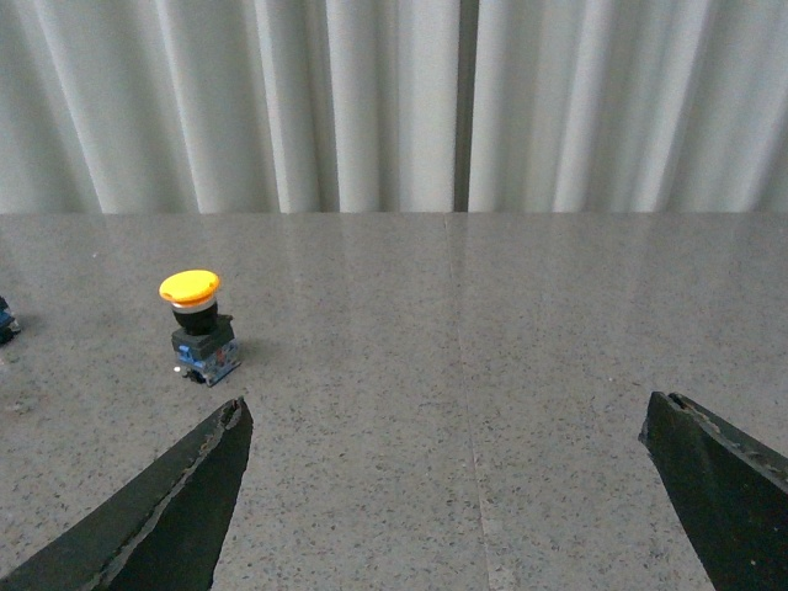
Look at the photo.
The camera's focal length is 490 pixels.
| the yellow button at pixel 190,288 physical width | 1.5 in |
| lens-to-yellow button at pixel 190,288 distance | 12.6 in |
